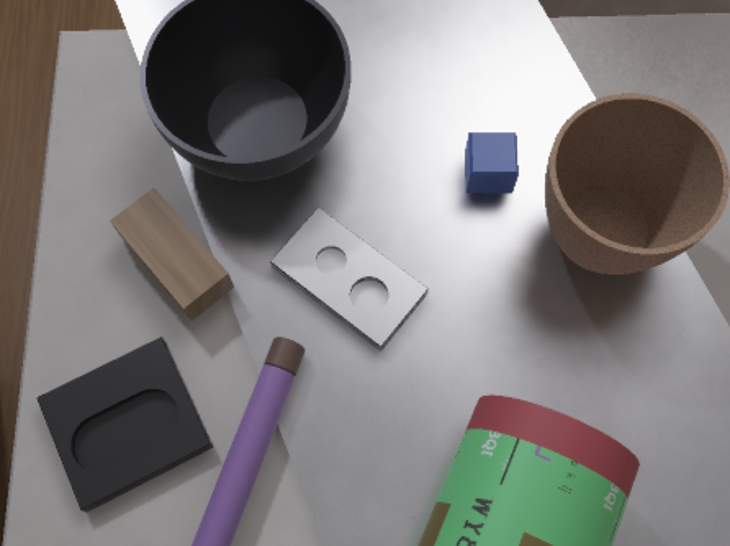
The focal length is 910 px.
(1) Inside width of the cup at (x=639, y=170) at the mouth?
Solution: 70 mm
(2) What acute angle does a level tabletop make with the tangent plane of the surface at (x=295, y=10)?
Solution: 84 deg
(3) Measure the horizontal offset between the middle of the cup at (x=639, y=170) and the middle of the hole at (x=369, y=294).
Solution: 120 mm
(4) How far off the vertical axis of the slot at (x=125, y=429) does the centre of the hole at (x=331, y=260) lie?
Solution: 121 mm
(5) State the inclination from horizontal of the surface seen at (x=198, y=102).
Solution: 45 deg
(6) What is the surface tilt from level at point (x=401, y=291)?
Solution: 0 deg
